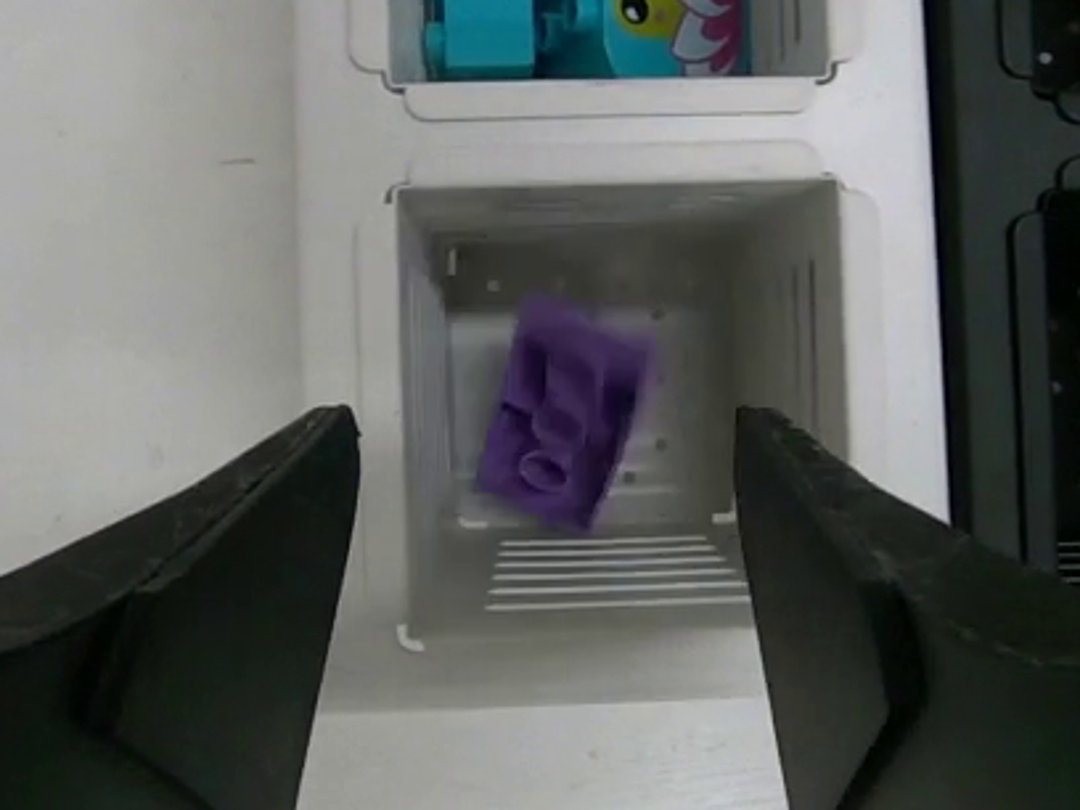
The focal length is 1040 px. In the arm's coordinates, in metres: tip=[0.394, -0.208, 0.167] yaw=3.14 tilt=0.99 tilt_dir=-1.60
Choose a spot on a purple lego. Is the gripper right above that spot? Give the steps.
Purple lego: at (557, 461)
Going straight down, the gripper lands at: (541, 426)
Error right in the picture: about 0.004 m
Error up in the picture: about -0.008 m
Picture right, in the arm's axes = (cos(yaw), sin(yaw)) = (cos(3.14), sin(3.14)) = (-1.000, 0.002)
Picture up, in the arm's axes = (-sin(yaw), cos(yaw)) = (-0.002, -1.000)
Move = error right * picture right + error up * picture up = 0.004 * (-1.000, 0.002) + (-0.008) * (-0.002, -1.000) = (-0.004, 0.008) m
Goal = tip + move = (0.394, -0.208) + (-0.004, 0.008) = (0.390, -0.200) m
Length of the move = sqrt((-0.004)^2 + 0.008^2) = 0.009 m
Lined up (within 0.02 m)? 0.009 < 0.02, so yes
